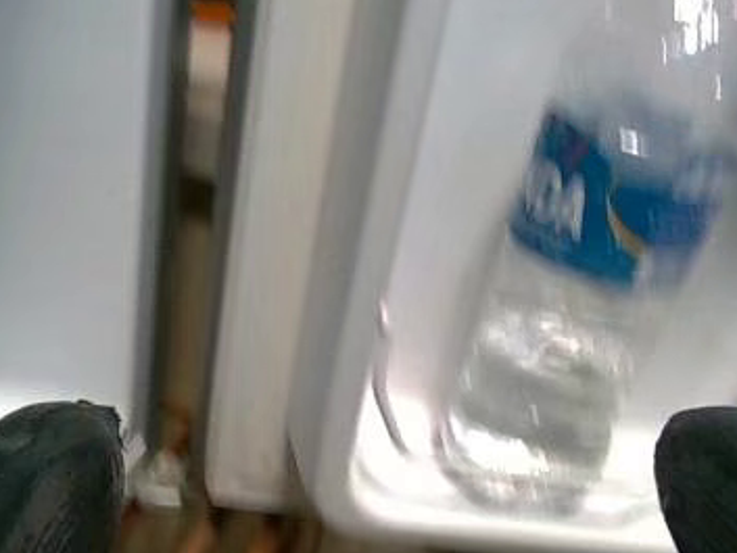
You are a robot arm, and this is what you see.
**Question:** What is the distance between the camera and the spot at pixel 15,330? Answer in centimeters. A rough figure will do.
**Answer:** Close to 35cm.

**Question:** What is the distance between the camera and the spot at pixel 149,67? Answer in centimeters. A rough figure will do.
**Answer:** Close to 30cm.

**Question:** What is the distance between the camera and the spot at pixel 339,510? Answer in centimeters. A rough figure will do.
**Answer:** Close to 30cm.

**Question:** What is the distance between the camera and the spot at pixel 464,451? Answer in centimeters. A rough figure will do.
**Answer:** Close to 31cm.

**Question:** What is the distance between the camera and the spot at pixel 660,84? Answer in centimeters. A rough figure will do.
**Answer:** Close to 25cm.

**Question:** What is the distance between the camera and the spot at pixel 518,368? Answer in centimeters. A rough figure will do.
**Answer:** Close to 29cm.

